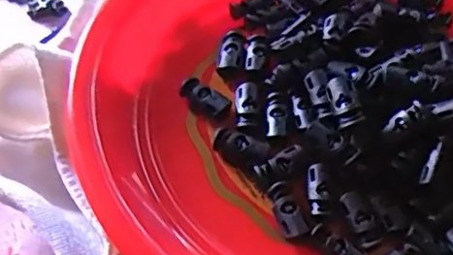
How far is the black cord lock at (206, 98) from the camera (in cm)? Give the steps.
Edges: (181, 86), (229, 115)
Real size ≈ 2.9 cm
Size in the image = √((229 − 181)² + (115 − 86)²) = 56 px
Focal length ≈ 580 px
Distance = focal length × real size ÷ size in the image = 580 × 2.9 ÷ 56 = 30.0 cm
